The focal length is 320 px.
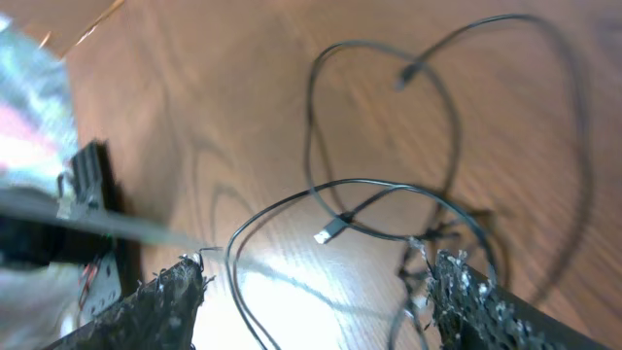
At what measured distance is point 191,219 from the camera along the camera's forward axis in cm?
44.2

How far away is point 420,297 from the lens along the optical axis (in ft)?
1.001

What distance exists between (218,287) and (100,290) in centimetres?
17.0

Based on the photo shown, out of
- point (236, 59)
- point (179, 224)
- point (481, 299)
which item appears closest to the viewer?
point (481, 299)

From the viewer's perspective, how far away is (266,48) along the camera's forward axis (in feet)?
1.640

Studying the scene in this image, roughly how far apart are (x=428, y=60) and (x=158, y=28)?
0.538 m

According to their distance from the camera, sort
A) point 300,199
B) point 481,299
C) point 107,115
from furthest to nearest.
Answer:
1. point 107,115
2. point 300,199
3. point 481,299

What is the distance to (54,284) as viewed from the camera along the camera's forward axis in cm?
41.8

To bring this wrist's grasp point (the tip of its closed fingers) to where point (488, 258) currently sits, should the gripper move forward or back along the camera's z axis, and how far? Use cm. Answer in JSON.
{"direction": "forward", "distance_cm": 20.0}

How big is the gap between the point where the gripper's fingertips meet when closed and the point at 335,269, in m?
0.262

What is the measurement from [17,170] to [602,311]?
1326 mm

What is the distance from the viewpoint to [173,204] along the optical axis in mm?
464

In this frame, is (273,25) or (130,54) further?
(130,54)

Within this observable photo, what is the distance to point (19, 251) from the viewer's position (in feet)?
1.132

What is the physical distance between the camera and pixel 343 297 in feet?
1.090

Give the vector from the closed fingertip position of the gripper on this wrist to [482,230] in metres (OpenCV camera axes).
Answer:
(0.170, 0.021, 0.210)

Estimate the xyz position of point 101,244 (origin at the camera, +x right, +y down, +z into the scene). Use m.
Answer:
(-0.294, 0.101, 0.445)

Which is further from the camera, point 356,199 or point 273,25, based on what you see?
point 273,25

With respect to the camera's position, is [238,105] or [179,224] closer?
[179,224]

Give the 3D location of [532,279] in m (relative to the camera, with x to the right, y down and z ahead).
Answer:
(0.200, 0.094, 0.278)

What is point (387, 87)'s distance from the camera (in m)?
0.396

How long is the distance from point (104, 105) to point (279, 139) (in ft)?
1.365

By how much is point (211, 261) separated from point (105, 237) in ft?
0.564

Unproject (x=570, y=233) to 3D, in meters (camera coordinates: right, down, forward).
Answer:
(0.235, 0.054, 0.278)

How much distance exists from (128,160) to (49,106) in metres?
0.525

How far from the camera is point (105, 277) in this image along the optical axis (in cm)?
42.6

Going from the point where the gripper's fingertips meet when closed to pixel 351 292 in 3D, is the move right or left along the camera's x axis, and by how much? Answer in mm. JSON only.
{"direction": "right", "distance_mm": 46}
